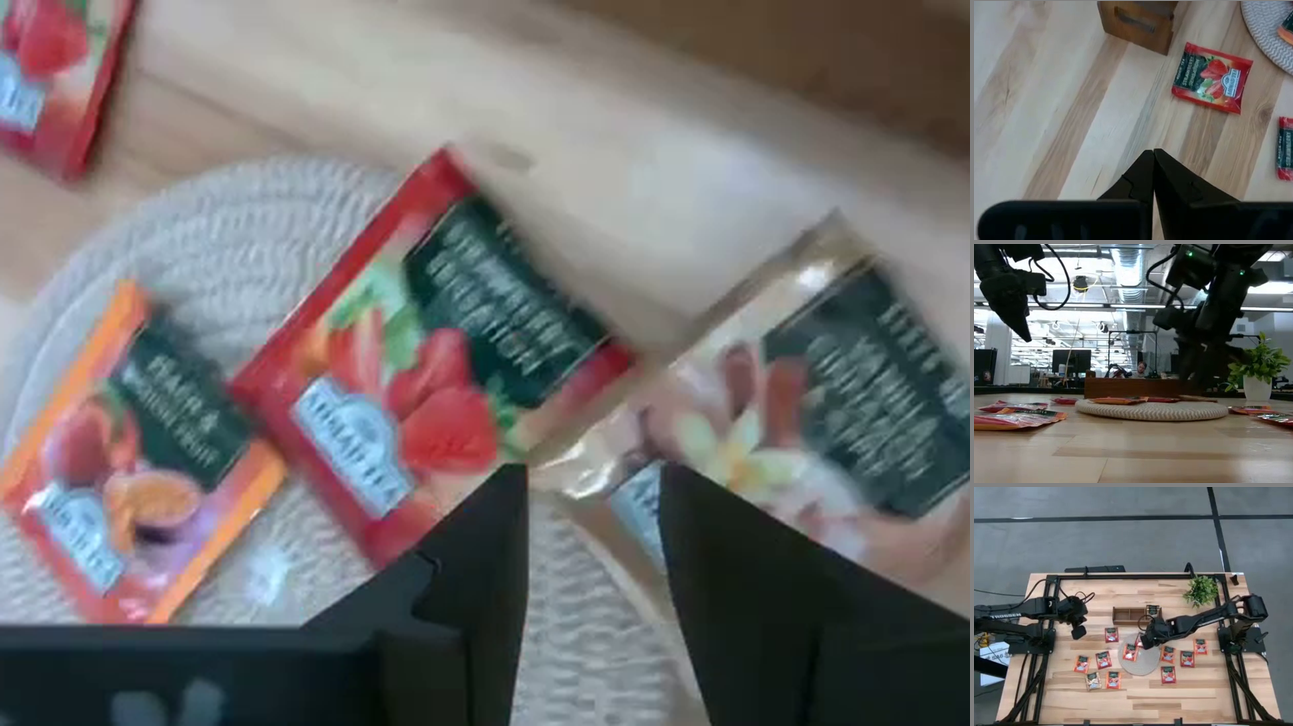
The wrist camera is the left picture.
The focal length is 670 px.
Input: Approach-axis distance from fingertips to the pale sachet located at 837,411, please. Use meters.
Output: 0.020m along the approach axis.
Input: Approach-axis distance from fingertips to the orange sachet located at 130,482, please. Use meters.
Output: 0.048m along the approach axis.
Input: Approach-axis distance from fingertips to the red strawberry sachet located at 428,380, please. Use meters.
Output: 0.033m along the approach axis.
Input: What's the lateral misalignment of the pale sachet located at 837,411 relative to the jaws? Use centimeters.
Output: 4.7cm to the right, roughly.
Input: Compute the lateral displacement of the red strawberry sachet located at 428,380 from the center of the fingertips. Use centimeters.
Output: Probably 3.2cm to the left.
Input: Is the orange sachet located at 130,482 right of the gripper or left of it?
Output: That's left.
